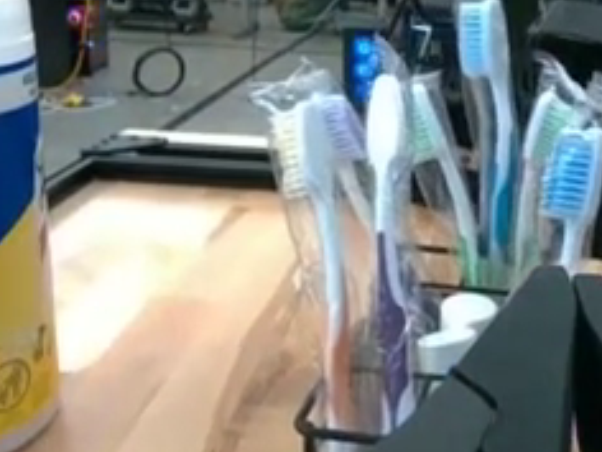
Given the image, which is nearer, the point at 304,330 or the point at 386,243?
the point at 386,243

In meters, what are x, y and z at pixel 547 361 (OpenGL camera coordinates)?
(0.023, -0.013, -0.077)

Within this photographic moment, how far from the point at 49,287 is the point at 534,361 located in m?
0.386

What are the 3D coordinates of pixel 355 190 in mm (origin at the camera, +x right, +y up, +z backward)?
(20, 12, -286)

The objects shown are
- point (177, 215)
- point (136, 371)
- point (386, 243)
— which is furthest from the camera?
point (177, 215)

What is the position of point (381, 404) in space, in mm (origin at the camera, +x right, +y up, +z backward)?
(29, -62, -294)

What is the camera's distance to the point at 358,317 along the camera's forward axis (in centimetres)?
29.2

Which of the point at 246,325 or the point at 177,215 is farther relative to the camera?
the point at 177,215

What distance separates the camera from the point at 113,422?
0.457m

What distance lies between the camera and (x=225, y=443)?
43.4cm

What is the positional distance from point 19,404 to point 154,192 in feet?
1.249

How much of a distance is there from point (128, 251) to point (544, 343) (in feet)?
1.969

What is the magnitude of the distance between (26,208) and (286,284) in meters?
0.229

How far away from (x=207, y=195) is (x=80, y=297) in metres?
0.217

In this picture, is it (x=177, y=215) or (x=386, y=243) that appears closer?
(x=386, y=243)

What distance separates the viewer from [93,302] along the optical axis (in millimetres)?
581

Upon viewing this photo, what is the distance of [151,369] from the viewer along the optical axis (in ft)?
1.649

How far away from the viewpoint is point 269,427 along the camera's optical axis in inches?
17.46

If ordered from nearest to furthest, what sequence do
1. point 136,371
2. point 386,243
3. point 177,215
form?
point 386,243, point 136,371, point 177,215

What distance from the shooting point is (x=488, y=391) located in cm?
7.1

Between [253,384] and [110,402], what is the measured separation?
0.073m

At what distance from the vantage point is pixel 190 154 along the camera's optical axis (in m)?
0.841

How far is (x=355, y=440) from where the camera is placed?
0.287 m
